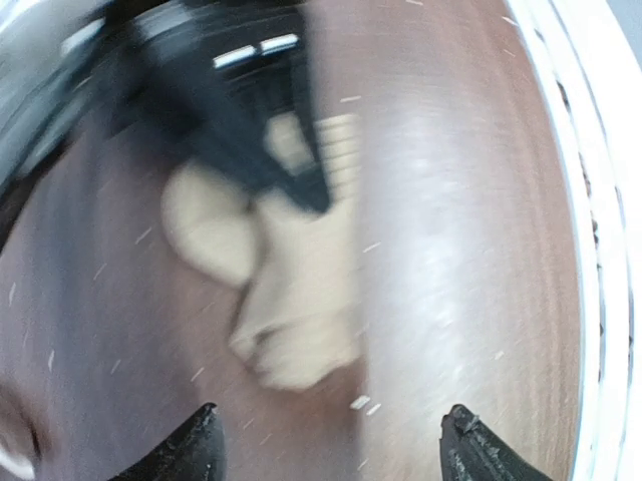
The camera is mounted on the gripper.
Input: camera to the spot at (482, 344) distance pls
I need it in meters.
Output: 0.143 m
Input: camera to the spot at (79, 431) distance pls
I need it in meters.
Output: 0.127 m
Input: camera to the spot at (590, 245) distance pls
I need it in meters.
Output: 0.152 m
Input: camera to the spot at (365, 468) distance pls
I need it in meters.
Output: 0.134 m
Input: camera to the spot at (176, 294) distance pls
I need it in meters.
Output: 0.139 m
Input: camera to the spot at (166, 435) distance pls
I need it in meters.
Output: 0.131 m
